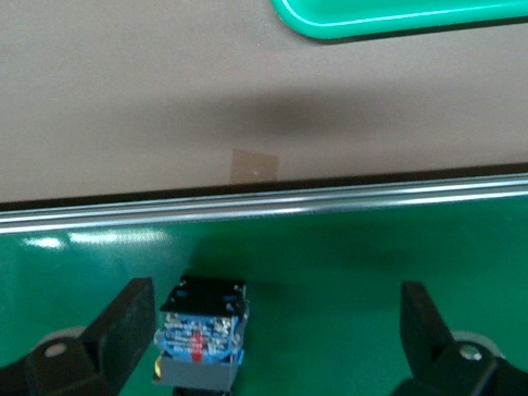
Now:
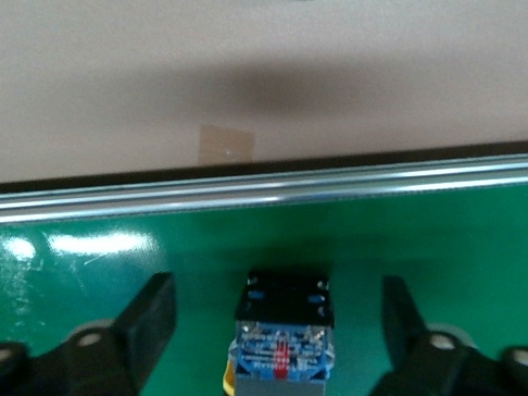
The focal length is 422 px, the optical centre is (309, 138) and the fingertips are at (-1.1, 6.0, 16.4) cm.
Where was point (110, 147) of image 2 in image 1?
[153, 167]
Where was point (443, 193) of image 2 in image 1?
[442, 205]
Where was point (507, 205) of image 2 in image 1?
[499, 214]
